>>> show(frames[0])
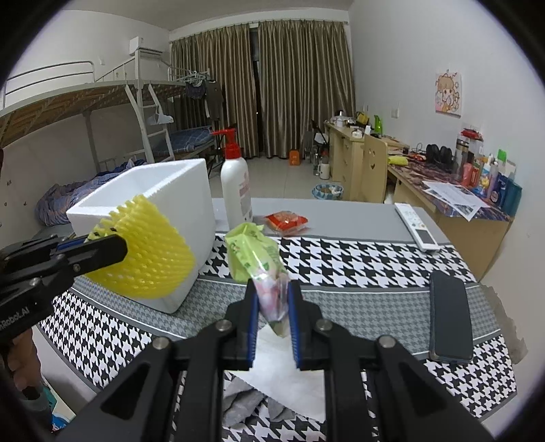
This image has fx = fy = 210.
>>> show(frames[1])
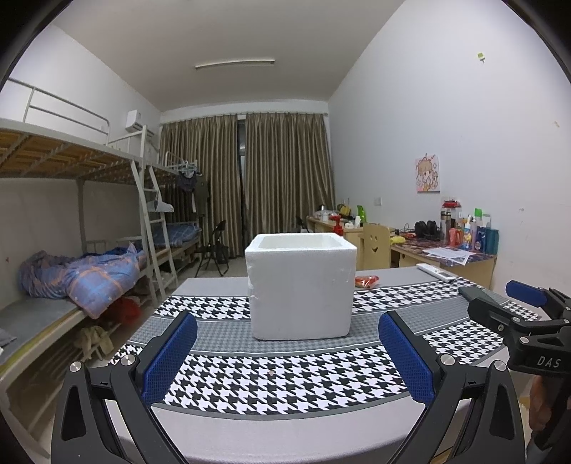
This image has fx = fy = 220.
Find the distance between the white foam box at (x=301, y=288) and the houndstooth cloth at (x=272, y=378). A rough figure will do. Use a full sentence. The straight-line distance between the white foam box at (x=301, y=288) and the houndstooth cloth at (x=272, y=378) is 14 cm.
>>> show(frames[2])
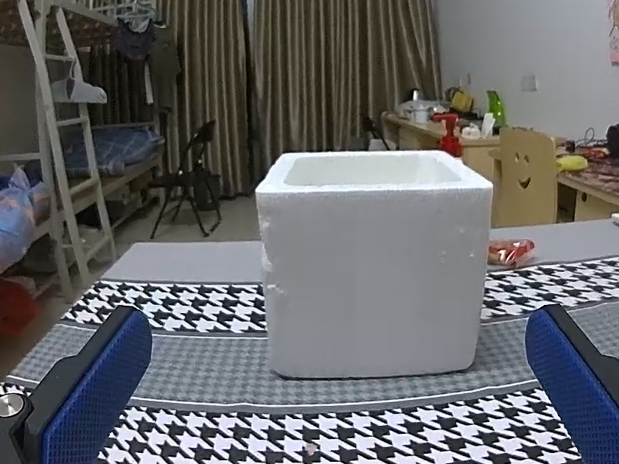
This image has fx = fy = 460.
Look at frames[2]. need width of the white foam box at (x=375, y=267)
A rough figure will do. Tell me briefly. The white foam box at (x=375, y=267) measures 17 cm across.
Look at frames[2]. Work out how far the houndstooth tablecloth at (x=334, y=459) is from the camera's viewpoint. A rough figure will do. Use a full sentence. The distance from the camera to the houndstooth tablecloth at (x=334, y=459) is 26 cm.
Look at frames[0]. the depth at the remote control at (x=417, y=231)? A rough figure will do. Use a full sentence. The distance between the lens and the remote control at (x=417, y=231) is 36 cm.
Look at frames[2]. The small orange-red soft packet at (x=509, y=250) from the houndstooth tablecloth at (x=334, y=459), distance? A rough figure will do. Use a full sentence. A straight line from the small orange-red soft packet at (x=509, y=250) to the houndstooth tablecloth at (x=334, y=459) would be 39 cm long.
